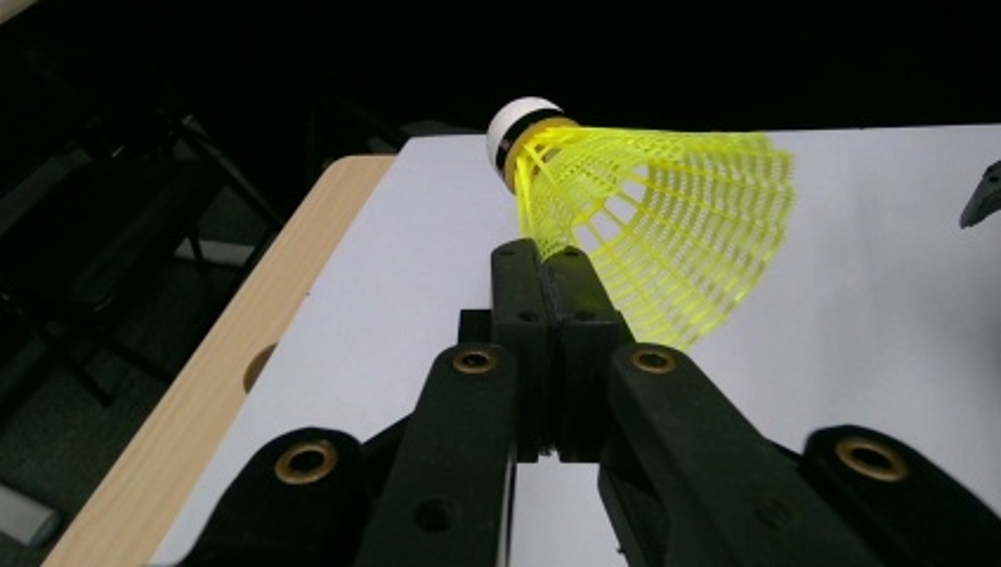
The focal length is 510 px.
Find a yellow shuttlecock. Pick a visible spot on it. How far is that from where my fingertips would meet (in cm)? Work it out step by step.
Where the fingertips would meet: at (546, 293), depth ~ 11.2 cm
Yellow shuttlecock: at (692, 256), depth ~ 14.6 cm
Ahead = object depth - fingertip depth = 14.6 - 11.2 = 3.4 cm
Right of the fingertips ~ 4.5 cm
Down from the fingertips ~ -1.0 cm
Distance = sqrt(ahead**2 + right**2 + down**2) = sqrt(3.4**2 + 4.5**2 + (-1.0)**2) = 5.7 cm
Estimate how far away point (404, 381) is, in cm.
32.7
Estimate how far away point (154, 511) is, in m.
0.336
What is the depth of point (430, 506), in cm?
5.1
